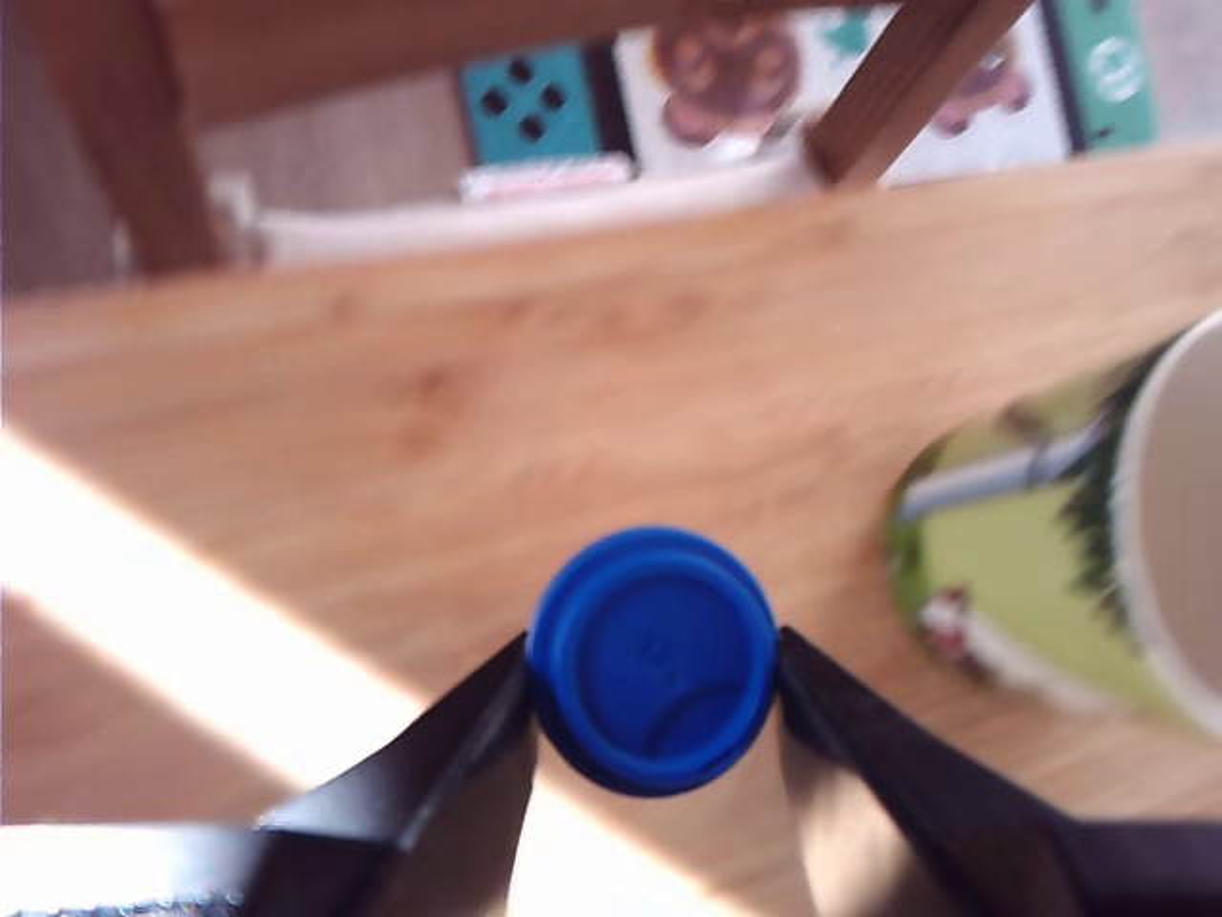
Tell me if the blue capsule is wider than 50 millimeters. True or false? false
Check which of the blue capsule and the cup is farther from the camera. cup
What distance separates the table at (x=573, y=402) from the camera (millimetres)? 206
Between the blue capsule at (x=652, y=660) and the cup at (x=1079, y=564), how far is it (millimetres)? 94
